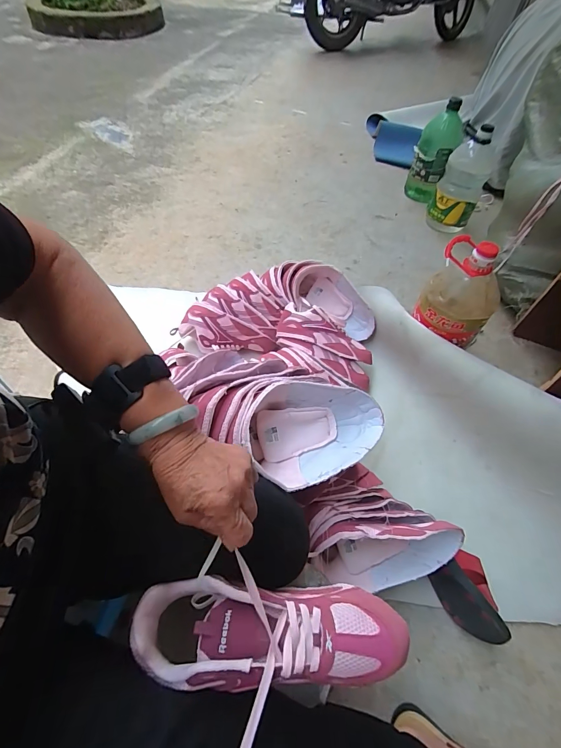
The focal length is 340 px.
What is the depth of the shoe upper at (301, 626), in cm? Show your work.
Endpoints: (130, 633), (408, 633)
True size ≈ 26.8 cm
Apparent size = 408 − 130 = 278 px
Distance from the camera = focal length × true size / apparent size = 340 × 26.8 / 278 = 32.8 cm
